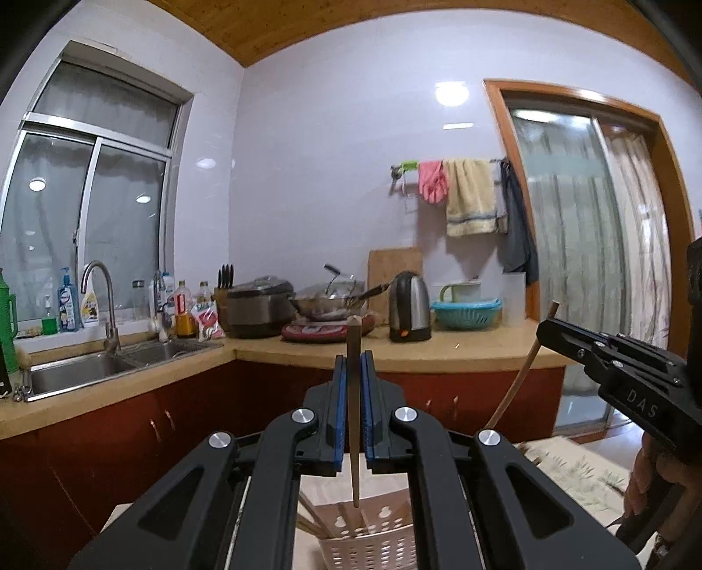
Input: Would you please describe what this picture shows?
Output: A black gripper holds a thin wooden stick upright above a perforated holder, while another gripper at the right holds a similar stick, with a sink, a counter with cookware and hanging towels behind them.
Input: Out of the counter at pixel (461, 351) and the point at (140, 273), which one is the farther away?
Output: The point at (140, 273).
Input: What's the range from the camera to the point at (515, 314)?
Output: 90.5 centimetres.
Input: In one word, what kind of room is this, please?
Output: Kitchen
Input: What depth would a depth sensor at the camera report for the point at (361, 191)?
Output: 130.1 centimetres, roughly.
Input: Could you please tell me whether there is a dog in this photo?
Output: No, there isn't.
